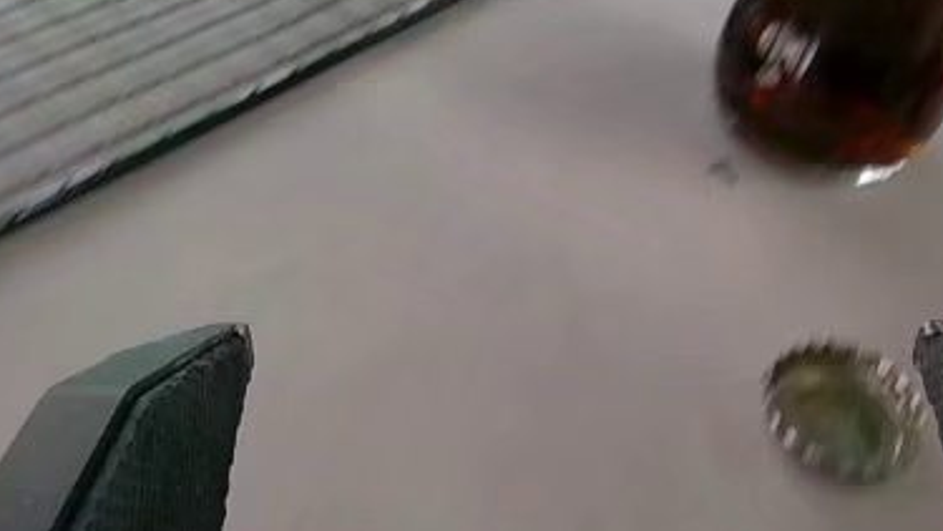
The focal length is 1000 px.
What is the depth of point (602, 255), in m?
0.194
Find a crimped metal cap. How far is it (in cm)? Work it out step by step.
Position in the image: (846, 411)
Endpoints: (764, 383), (918, 439)
Size in pixels = √((918 - 764)² + (439 - 383)²) = 164 px
Physical size ≈ 2.7 cm
Depth = focal length · physical size / size in pixels = 1000 · 2.7 / 164 = 16.5 cm
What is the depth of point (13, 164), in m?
0.189
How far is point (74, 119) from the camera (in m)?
0.201
